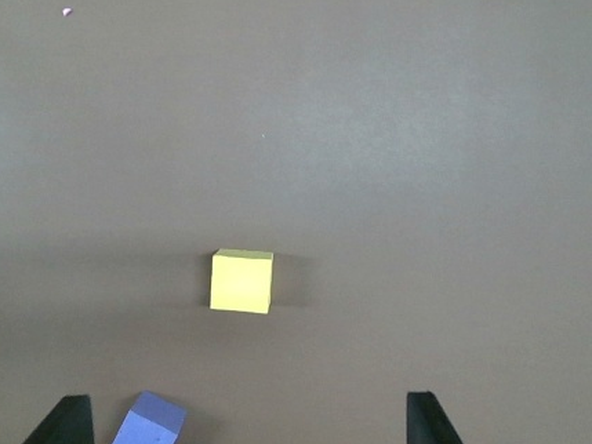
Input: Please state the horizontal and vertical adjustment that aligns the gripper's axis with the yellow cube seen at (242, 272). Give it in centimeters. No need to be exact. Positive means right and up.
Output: [-3, -6]
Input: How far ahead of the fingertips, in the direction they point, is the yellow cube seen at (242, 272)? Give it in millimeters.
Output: 408
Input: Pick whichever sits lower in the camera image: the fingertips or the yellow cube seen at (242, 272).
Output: the fingertips
